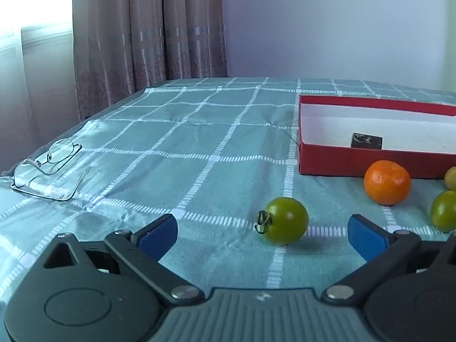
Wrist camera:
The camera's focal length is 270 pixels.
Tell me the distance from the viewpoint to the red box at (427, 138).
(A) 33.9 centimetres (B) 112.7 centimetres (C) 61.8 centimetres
A
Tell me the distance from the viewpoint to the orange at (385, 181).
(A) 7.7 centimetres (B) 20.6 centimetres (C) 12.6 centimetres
B
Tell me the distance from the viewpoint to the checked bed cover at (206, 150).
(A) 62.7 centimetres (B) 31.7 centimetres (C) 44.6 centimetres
B
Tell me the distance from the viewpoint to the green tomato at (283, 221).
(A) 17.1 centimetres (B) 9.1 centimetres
A
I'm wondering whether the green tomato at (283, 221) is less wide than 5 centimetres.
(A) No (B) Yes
B
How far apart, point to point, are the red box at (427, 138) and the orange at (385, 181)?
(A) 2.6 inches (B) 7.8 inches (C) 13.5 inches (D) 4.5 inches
B
